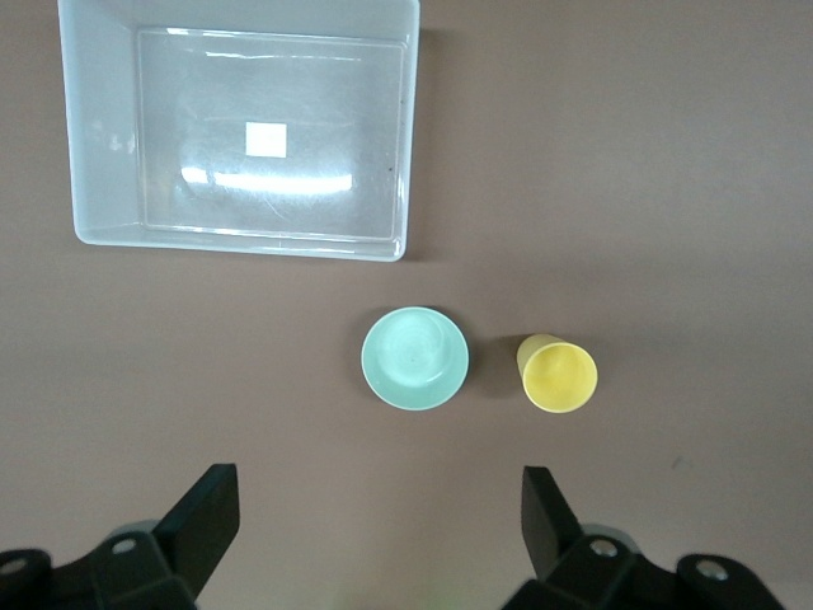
Looking at the bowl and the box, the camera sits closer to the box.
The estimated width of the bowl is 124 millimetres.
Looking through the camera, the cup is about 575 millimetres away.
Straight-line distance, the bowl seen at [416, 357] to the cup seen at [559, 374]: 169 millimetres.
